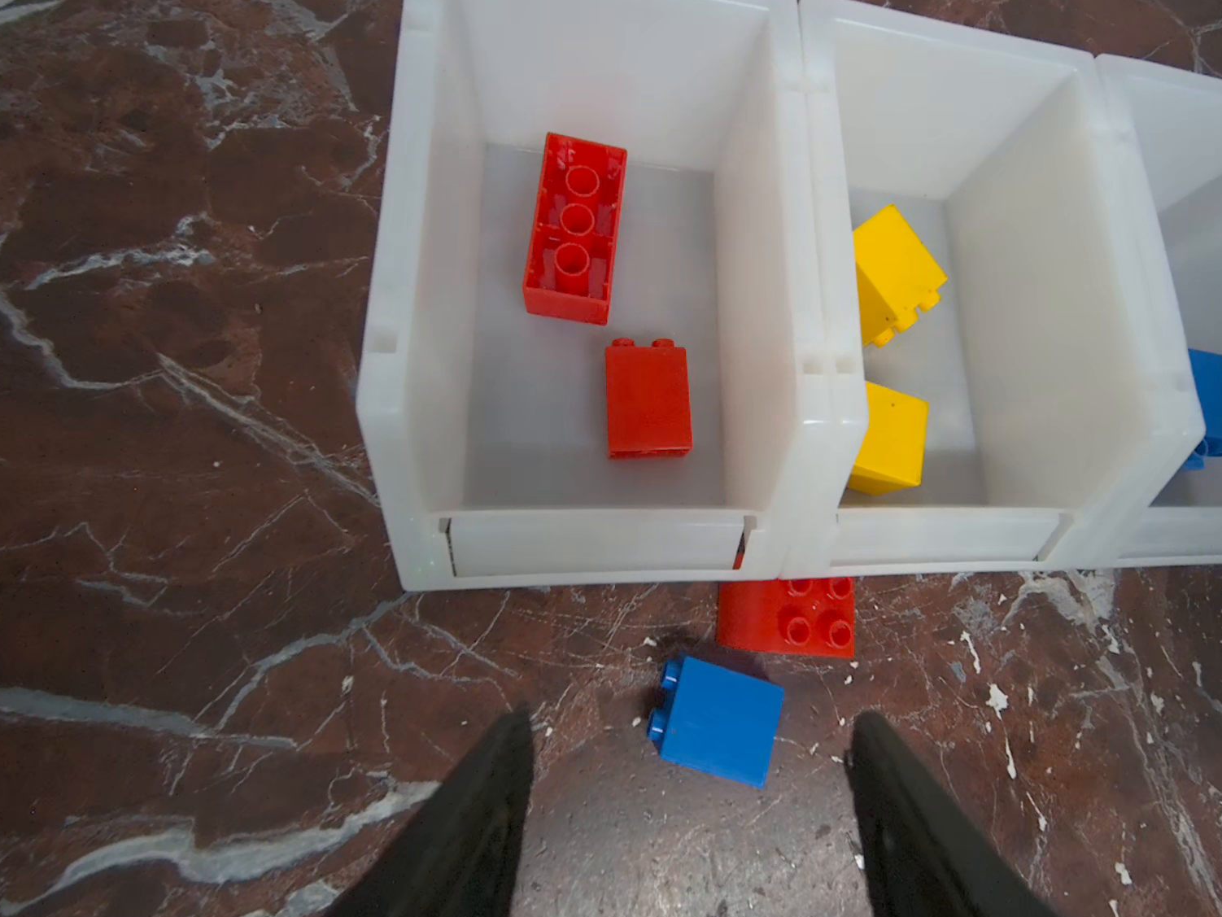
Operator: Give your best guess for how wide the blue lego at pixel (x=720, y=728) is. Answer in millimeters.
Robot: 42
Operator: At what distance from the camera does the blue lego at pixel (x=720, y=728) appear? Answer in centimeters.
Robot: 19.1
